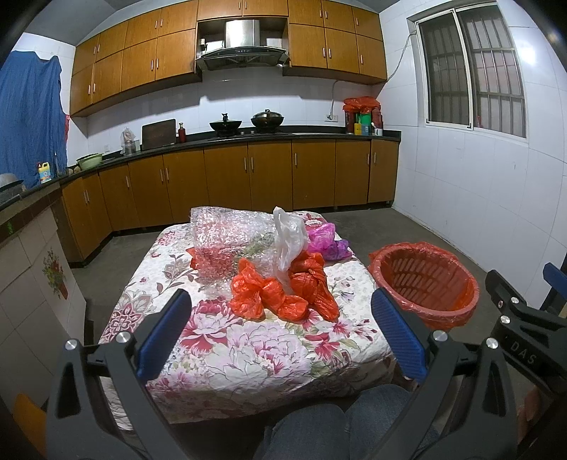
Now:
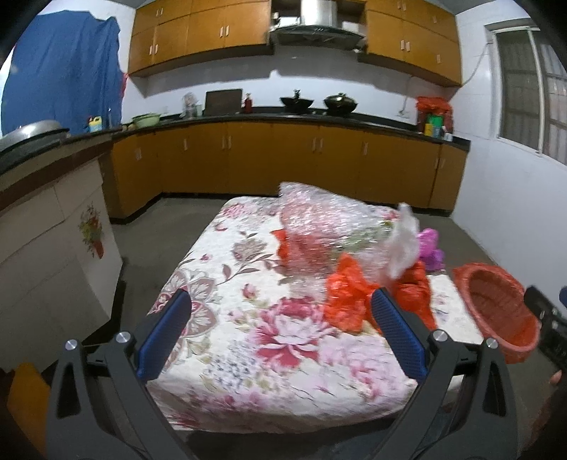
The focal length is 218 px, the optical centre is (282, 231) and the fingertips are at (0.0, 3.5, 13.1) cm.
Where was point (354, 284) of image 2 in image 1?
[249, 280]
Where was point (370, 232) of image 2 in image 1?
[264, 236]
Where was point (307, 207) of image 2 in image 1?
[211, 225]
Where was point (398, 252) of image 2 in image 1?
[284, 248]
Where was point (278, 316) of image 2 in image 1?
[196, 315]
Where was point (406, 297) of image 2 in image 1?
[299, 284]
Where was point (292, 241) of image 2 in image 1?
[200, 254]
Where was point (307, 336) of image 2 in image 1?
[218, 327]
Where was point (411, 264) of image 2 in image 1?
[295, 256]
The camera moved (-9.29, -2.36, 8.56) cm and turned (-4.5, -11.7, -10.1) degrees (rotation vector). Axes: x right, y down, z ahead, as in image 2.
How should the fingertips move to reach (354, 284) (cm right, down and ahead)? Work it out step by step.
In image 1: (249, 280)
Lens distortion: too large to triangulate
Depth: about 28.5 cm
Right of the camera: about 10.0 cm
Down from the camera: about 7.4 cm
Offset = (right, down, depth) - fingertips = (10.0, 7.4, 28.5) - (0.0, 3.5, 13.1) = (10.0, 3.9, 15.4) cm
Would the fingertips close on that exact spot? no
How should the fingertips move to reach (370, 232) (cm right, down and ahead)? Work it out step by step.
In image 1: (264, 236)
Lens distortion: too large to triangulate
Depth: about 35.0 cm
Right of the camera: about 15.0 cm
Down from the camera: about 0.2 cm
Offset = (right, down, depth) - fingertips = (15.0, 0.2, 35.0) - (0.0, 3.5, 13.1) = (15.0, -3.3, 21.9) cm
Would the fingertips close on that exact spot? no
